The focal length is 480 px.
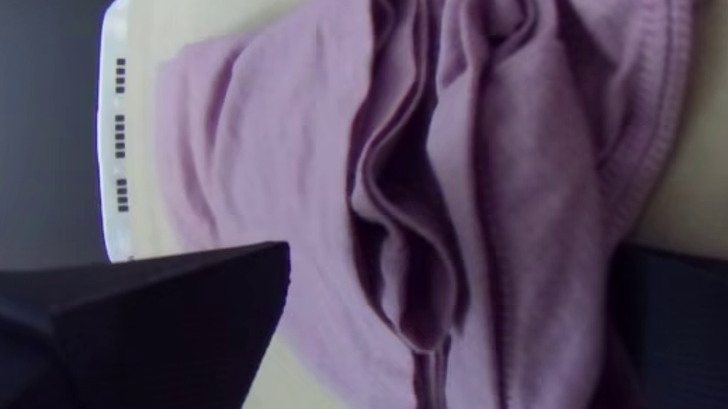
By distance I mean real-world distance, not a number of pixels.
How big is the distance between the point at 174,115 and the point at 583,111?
0.23m

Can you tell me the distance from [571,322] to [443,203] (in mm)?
36

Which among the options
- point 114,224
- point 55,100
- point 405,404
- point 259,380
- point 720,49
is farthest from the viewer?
point 55,100

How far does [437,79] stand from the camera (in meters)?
0.10

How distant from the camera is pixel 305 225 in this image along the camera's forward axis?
146mm

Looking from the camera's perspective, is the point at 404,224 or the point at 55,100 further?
the point at 55,100

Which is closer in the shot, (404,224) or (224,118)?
(404,224)

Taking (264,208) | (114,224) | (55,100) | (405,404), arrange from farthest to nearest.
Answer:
(55,100) → (114,224) → (264,208) → (405,404)

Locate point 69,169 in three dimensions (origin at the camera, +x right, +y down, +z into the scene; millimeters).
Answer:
(-1052, -79, 1479)

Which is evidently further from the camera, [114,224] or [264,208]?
[114,224]

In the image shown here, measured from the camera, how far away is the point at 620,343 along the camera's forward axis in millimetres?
90

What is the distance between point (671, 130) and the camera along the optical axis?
84mm

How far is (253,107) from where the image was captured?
162 millimetres

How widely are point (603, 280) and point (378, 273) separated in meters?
0.05

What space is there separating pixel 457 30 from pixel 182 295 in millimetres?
73

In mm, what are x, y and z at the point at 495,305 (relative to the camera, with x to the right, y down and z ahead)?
(27, 22, 97)

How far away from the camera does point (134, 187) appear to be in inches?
24.85

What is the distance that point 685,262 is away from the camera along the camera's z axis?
0.07 meters

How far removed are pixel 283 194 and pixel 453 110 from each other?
7.6cm

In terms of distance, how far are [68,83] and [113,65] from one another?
62.8cm

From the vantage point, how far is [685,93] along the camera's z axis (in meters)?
0.09

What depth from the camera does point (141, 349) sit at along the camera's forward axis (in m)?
0.06

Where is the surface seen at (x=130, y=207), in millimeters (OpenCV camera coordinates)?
(-364, 16, 687)
